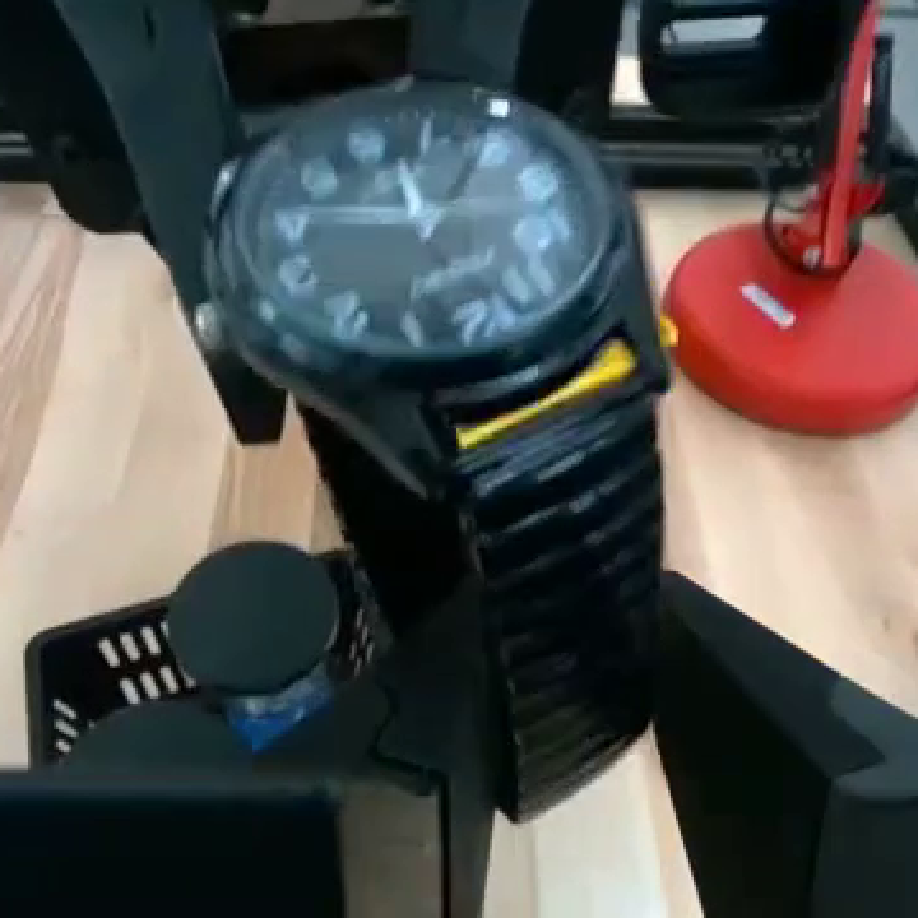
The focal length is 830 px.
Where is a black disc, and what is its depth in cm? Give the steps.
Pixel: (256, 597)
Edge pixels: (169, 619), (337, 619)
Span in pixels = 337 - 169 = 168 px
Actual span: about 4.5 cm
Distance from the camera = focal length * actual span / span in pixels = 830 * 4.5 / 168 = 22.2 cm
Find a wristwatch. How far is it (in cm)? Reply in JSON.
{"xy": [427, 256], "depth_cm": 6.8}
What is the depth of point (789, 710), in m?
0.07
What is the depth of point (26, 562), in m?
0.35
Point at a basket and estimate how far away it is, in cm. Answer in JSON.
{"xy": [103, 666], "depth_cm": 27.9}
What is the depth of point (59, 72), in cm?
11.0
